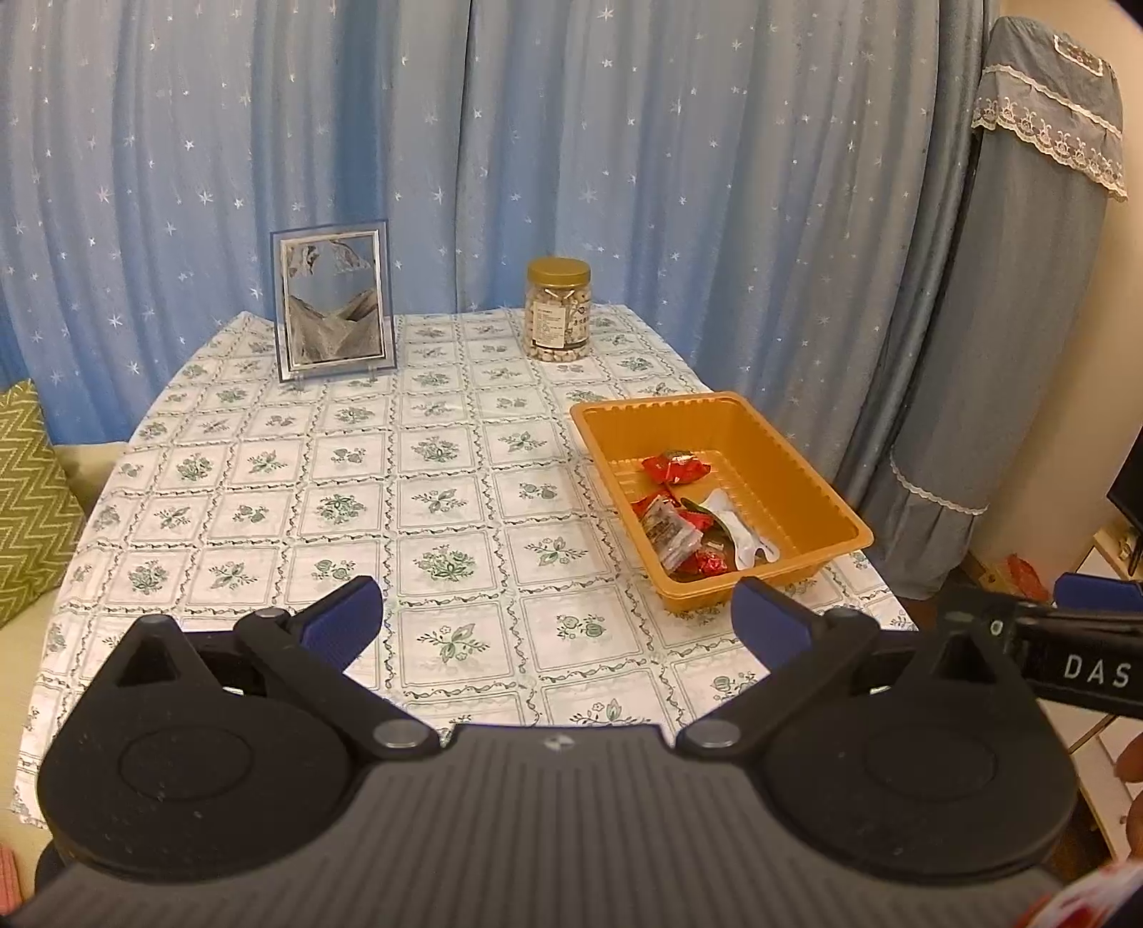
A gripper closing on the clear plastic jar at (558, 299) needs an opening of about 3.7 inches.
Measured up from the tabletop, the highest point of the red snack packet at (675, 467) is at 1.3 inches.
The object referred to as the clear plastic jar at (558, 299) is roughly 6.2 inches long.
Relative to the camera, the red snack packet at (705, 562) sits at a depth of 17.2 inches.
